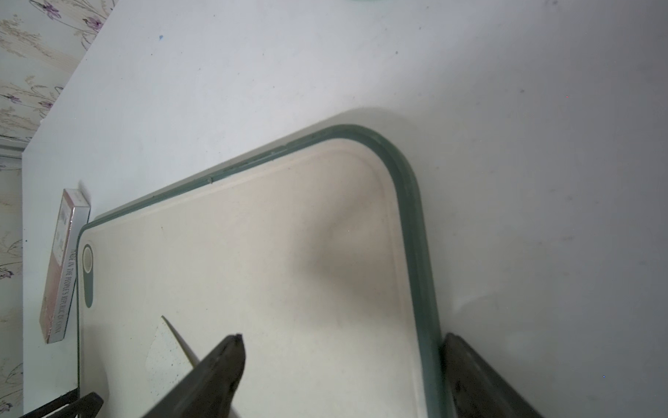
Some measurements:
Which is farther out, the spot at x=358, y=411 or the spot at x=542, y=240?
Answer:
Looks like the spot at x=358, y=411.
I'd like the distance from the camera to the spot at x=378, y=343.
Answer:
It's about 106 millimeters away.
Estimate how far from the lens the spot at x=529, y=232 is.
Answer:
Looks like 84 millimeters.
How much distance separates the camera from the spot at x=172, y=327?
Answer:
That's 190 millimeters.
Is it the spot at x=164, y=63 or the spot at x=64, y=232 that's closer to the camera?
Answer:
Should be the spot at x=164, y=63.
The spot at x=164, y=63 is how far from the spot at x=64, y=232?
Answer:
They're about 257 millimeters apart.
